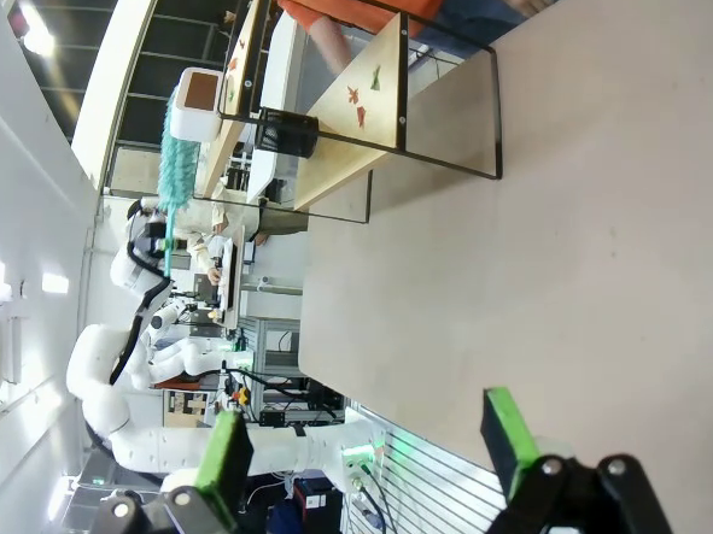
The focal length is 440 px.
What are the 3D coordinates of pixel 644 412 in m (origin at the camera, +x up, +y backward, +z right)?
(-0.131, -0.318, 0.263)

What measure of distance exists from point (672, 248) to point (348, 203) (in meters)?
0.772

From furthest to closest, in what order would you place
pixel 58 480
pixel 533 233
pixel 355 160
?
pixel 58 480, pixel 355 160, pixel 533 233

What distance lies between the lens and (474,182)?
0.592 m

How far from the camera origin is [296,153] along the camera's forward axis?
766 millimetres

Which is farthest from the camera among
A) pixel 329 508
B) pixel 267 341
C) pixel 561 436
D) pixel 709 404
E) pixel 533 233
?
pixel 267 341

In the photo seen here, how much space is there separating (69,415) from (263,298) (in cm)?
307.9

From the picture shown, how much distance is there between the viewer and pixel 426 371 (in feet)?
2.144

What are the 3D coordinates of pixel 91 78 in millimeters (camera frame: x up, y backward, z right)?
(2240, -4113, -3119)

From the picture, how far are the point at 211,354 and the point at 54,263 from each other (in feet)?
7.822

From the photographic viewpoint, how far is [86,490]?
12.602 ft

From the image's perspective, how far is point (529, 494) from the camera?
0.273 ft

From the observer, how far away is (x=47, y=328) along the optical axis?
11.032 ft

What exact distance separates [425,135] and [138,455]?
92.6cm

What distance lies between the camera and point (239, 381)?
2519 millimetres

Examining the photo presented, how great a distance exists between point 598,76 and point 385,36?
0.281 m

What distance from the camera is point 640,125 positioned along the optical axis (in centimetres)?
34.8

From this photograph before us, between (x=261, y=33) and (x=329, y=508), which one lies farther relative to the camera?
(x=329, y=508)

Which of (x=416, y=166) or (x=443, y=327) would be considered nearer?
(x=443, y=327)

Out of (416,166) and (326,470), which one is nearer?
(416,166)

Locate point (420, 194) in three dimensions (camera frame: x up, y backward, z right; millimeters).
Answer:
(123, -725, 109)

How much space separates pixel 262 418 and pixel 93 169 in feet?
12.340

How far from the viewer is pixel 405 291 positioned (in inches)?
29.02
